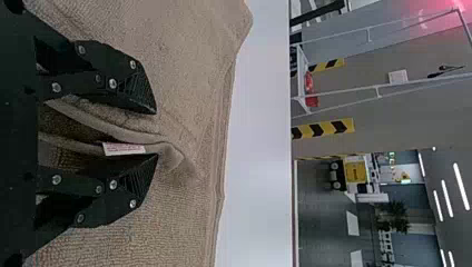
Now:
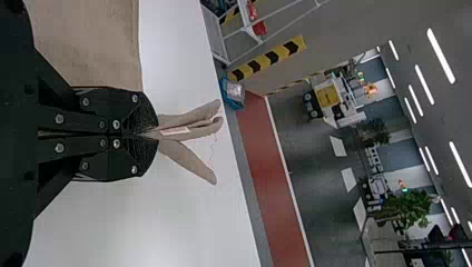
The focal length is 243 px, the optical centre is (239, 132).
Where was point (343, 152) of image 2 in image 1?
[356, 231]
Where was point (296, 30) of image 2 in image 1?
[349, 113]
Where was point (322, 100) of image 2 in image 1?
[348, 174]
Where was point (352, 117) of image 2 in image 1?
[373, 195]
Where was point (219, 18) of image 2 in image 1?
hidden
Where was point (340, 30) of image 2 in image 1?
[394, 125]
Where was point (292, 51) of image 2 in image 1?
[338, 131]
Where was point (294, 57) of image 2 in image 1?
[339, 136]
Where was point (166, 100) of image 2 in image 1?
out of view
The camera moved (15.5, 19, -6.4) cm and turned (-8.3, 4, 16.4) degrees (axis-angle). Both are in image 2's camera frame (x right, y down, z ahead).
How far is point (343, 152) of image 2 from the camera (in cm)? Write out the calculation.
In image 1: (356, 231)
Lens distortion: small
Without the rotation = (356, 231) rotated by (8.3, -4, -16.4) degrees = (349, 158)
Shift in x = 349 - 343 = 6 px, too small to triangulate
Estimated depth: about 728.6 cm
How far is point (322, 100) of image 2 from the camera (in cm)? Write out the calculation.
In image 1: (348, 174)
Lens distortion: small
Without the rotation = (348, 174) rotated by (8.3, -4, -16.4) degrees = (330, 109)
Shift in y = 109 - 100 = 9 px, too small to triangulate
Estimated depth: about 477.0 cm
